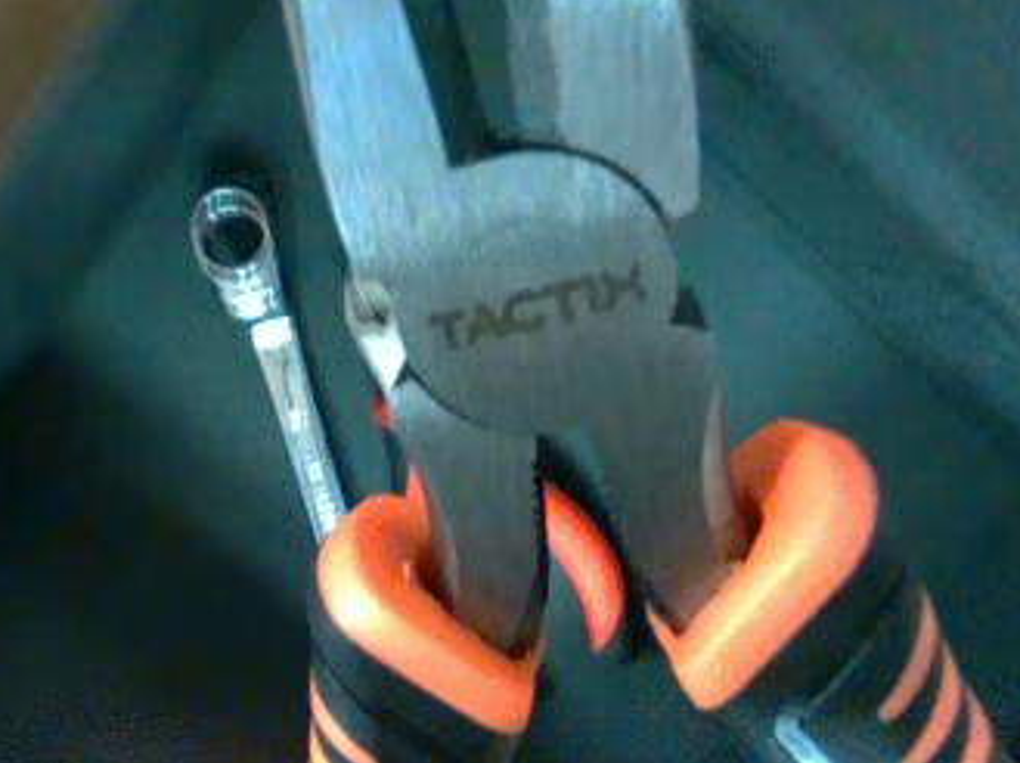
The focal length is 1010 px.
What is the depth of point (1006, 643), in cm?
19.9
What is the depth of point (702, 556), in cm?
8.1
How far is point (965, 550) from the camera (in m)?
0.231
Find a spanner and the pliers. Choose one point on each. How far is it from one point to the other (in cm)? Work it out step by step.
Spanner: at (274, 376), depth: about 23.5 cm
Pliers: at (537, 314), depth: about 7.8 cm
Gap in the image plane: about 4.0 cm
Depth gap = 23.5 - 7.8 = 15.7 cm
Total distance = sqrt(gap in the image plane^2 + depth gap^2) = sqrt(4.0^2 + 15.7^2) = 16.2 cm
